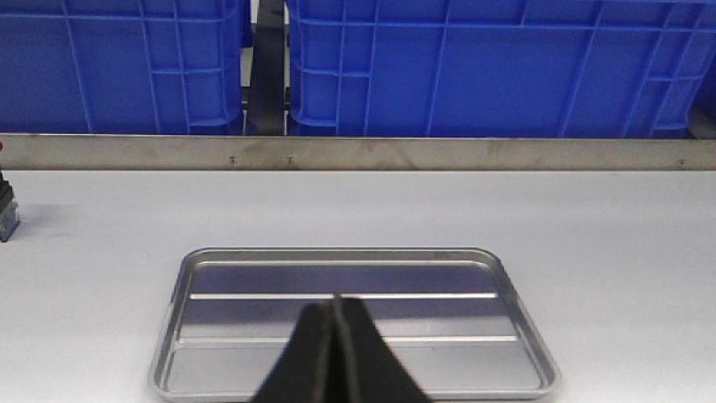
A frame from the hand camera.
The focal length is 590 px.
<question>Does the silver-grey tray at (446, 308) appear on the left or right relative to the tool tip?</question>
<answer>right</answer>
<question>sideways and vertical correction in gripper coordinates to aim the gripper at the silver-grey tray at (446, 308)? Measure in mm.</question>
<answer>right 82 mm; down 152 mm</answer>
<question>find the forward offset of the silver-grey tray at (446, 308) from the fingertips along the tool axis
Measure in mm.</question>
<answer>approximately 252 mm</answer>
